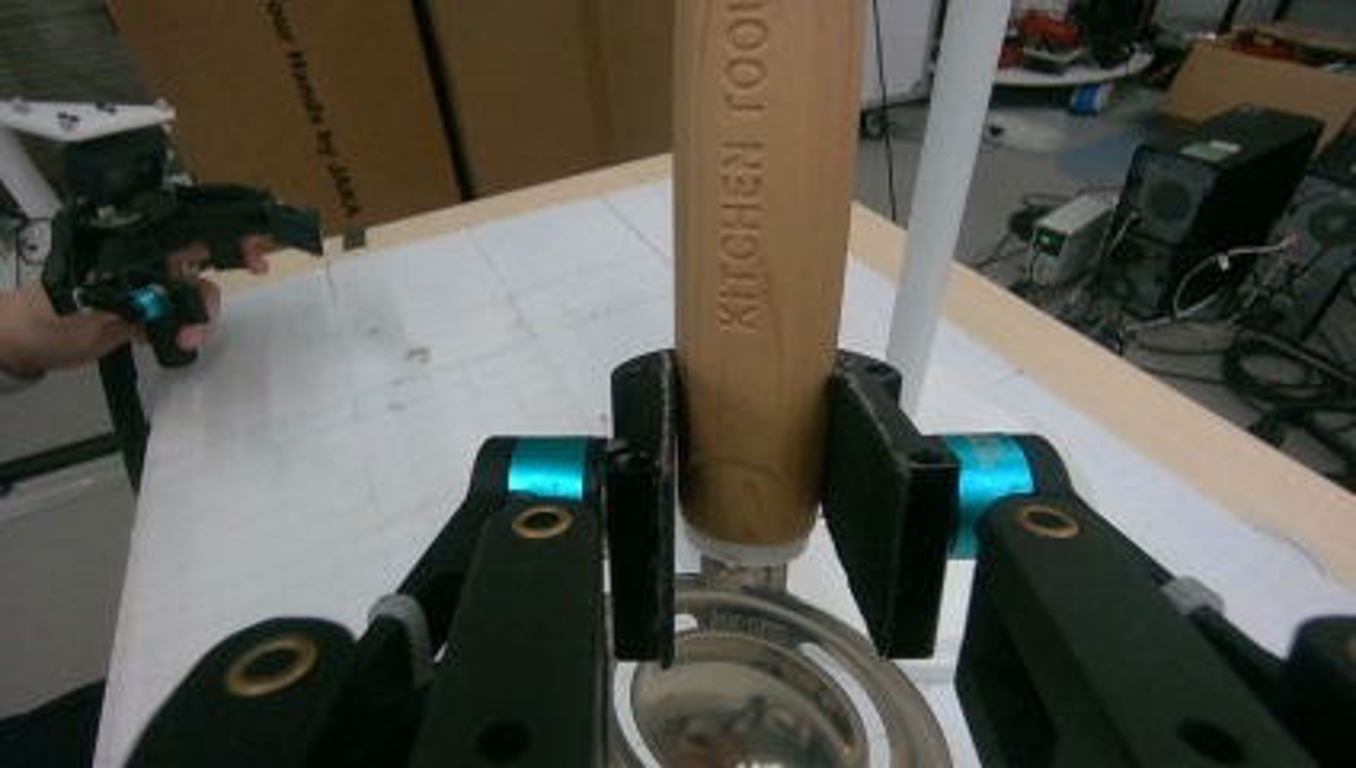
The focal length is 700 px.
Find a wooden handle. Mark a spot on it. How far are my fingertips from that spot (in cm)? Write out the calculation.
Where the fingertips would meet: pixel (732, 423), depth ≈ 11.2 cm
Wooden handle: pixel (769, 56), depth ≈ 8.2 cm
Forward = object depth − fingertip depth = 8.2 − 11.2 = -3.0 cm
Right of the fingertips ≈ 0.2 cm
Down from the fingertips ≈ -4.5 cm
Straight-line distance = √(forward² + right² + down²) = √((-3.0)² + 0.2² + (-4.5)²) = 5.4 cm
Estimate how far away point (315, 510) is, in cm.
38.0
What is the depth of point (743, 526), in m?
0.10
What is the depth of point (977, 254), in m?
1.81
